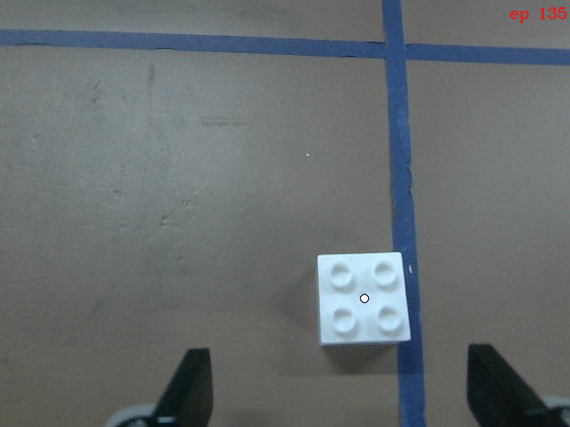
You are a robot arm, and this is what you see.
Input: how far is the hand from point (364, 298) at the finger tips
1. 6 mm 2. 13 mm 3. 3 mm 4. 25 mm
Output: 4. 25 mm
